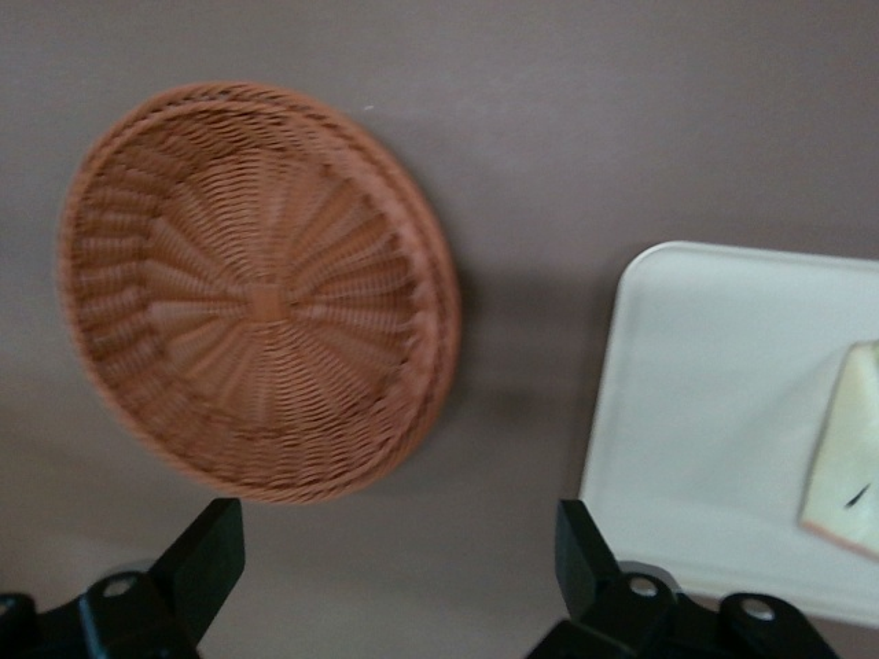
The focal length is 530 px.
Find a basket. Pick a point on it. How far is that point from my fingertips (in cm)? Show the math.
Where the fingertips would meet: pixel (403, 507), depth ≈ 16.3 cm
Basket: pixel (261, 287), depth ≈ 40.0 cm
Forward = object depth - fingertip depth = 40.0 - 16.3 = 23.7 cm
Right of the fingertips ≈ -12.5 cm
Down from the fingertips ≈ -8.9 cm
Straight-line distance = √(forward² + right² + down²) = √(23.7² + (-12.5)² + (-8.9)²) = 28.2 cm
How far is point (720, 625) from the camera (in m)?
0.097
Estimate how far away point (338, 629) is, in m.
0.493
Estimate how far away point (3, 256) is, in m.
0.443
